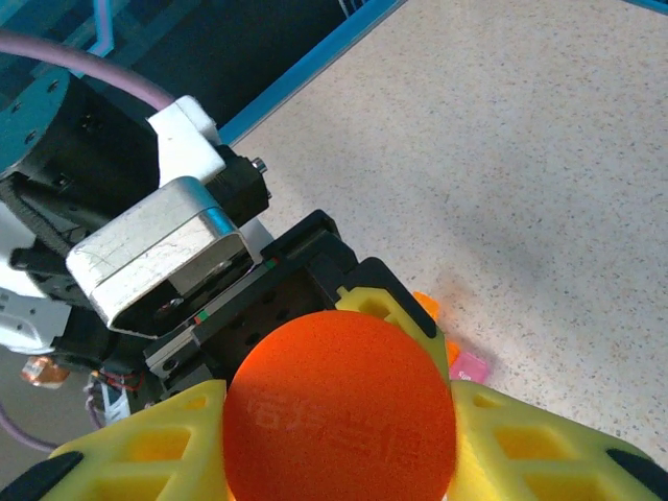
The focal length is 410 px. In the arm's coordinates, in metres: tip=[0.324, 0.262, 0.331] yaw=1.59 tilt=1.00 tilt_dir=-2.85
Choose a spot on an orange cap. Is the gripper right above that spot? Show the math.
Orange cap: pixel (339, 401)
Spot straight below the gripper: (341, 406)
Error right in the picture ~ 0.006 m
Error up in the picture ~ -0.002 m
Picture right, in the arm's axes = (cos(yaw), sin(yaw)) = (cos(1.59), sin(1.59)) = (-0.019, 1.000)
Picture up, in the arm's axes = (-sin(yaw), cos(yaw)) = (-1.000, -0.019)
Move = error right * picture right + error up * picture up = 0.006 * (-0.019, 1.000) + (-0.002) * (-1.000, -0.019) = (0.002, 0.006) m
Target = tip + move = (0.324, 0.262) + (0.002, 0.006) = (0.326, 0.268) m
Length of the move = sqrt(0.002**2 + 0.006**2) = 0.006 m
Lined up (within 0.02 m)? 0.006 < 0.02, so yes
